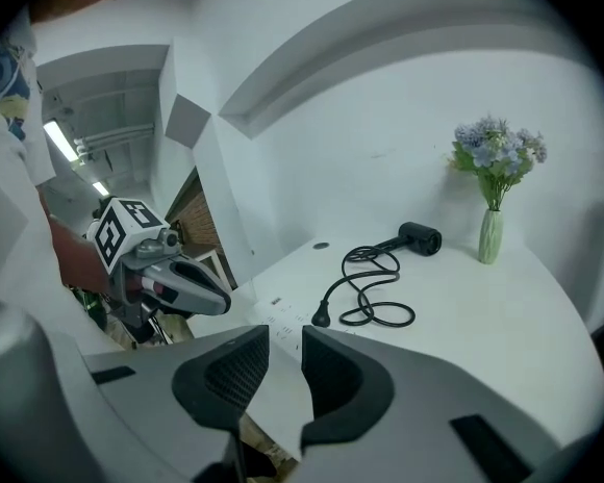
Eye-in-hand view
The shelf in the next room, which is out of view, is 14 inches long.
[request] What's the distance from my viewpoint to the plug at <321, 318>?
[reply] 208 mm from the camera.
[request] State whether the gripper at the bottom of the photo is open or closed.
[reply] open
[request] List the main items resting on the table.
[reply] hair dryer with cord, vase of flowers
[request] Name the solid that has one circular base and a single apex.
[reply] a cone
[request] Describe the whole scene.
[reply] A white table stands against a white wall, with a black hair dryer, its loosely coiled cord and a pale green vase of bluish flowers on it. A gripper with dark fingertips reaches in from the bottom edge. On the left, another handheld gripper carries black-and-white square markers.
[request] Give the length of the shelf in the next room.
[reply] The shelf in the next room is 14 inches long.
